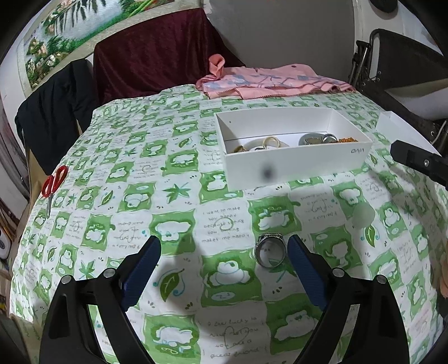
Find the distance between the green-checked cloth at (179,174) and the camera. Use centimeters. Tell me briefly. The camera sees the green-checked cloth at (179,174) at a depth of 19.7 centimeters.
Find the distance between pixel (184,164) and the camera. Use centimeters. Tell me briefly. The camera sees pixel (184,164) at a depth of 20.6 centimeters.
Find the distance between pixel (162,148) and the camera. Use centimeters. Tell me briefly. The camera sees pixel (162,148) at a depth of 23.9 centimeters.
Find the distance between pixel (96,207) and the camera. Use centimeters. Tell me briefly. The camera sees pixel (96,207) at a depth of 17.2 centimeters.
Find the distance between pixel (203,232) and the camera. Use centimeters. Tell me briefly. The camera sees pixel (203,232) at a depth of 14.5 centimeters.
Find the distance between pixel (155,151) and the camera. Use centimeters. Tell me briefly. The camera sees pixel (155,151) at a depth of 23.7 centimeters.
